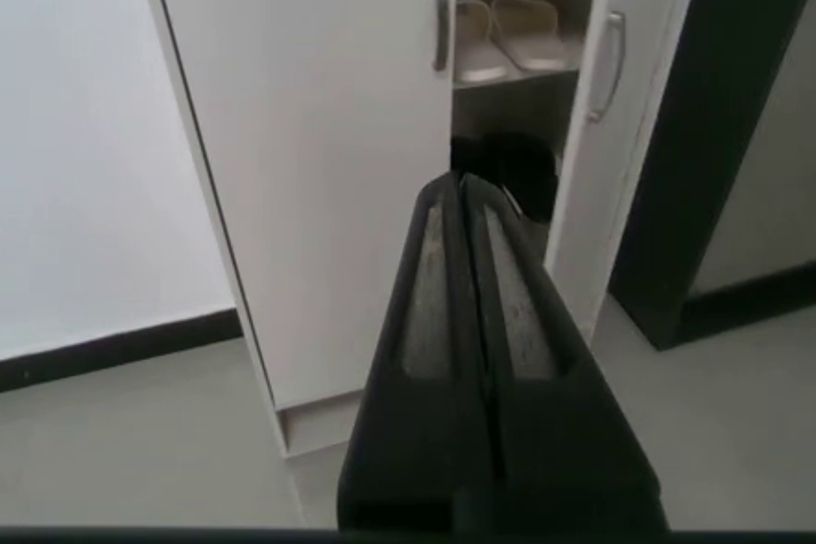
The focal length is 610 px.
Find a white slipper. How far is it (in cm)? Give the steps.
Location: (527, 35)
Opposite edges: (493, 34), (558, 30)
Size in the image = sqrt((558 - 493)^2 + (34 - 30)^2) = 65 px
True size: about 7.6 cm
Depth = focal length * true size / size in the image = 610 * 7.6 / 65 = 71.3 cm
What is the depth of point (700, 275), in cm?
86.9
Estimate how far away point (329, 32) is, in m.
0.472
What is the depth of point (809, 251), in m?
0.963
